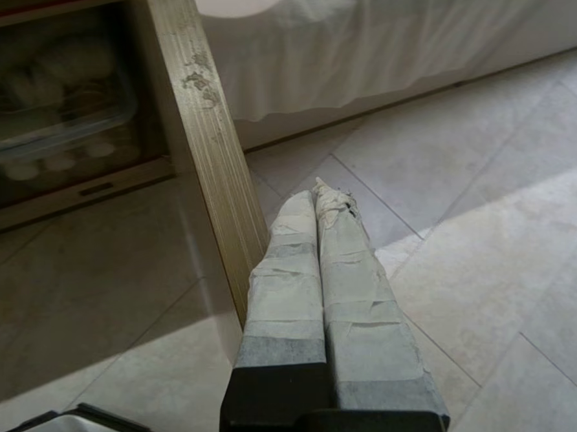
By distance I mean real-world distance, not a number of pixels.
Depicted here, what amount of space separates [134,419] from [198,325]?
0.778 feet

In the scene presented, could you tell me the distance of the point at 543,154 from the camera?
1259mm

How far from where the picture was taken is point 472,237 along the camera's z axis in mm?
1136

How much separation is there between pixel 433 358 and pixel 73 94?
98.8 cm

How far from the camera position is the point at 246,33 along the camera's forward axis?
0.647 m

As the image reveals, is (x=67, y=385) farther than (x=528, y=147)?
No

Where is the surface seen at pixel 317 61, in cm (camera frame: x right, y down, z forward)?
(5.4, -28.8, 77.8)

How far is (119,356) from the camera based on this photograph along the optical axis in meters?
0.922

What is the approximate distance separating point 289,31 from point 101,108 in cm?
37.7

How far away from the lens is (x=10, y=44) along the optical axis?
0.767 m

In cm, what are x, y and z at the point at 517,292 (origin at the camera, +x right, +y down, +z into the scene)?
(59.8, 19.9, 108.7)

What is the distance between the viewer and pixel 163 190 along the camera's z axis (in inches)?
41.45

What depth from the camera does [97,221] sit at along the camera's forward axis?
3.298 ft

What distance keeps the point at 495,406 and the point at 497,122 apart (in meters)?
0.815

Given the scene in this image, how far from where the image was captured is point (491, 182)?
1210 millimetres

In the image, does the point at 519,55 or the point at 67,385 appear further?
the point at 519,55

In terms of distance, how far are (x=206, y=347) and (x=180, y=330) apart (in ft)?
0.238

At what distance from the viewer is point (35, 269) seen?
94.9cm

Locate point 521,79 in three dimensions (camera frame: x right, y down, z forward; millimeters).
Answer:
(752, -443, 1359)

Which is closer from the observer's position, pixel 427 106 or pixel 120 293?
pixel 120 293

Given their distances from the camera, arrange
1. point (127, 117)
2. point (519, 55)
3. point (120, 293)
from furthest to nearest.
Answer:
point (519, 55), point (120, 293), point (127, 117)

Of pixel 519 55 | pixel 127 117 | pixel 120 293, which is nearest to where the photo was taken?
pixel 127 117

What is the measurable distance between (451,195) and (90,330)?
0.996 meters
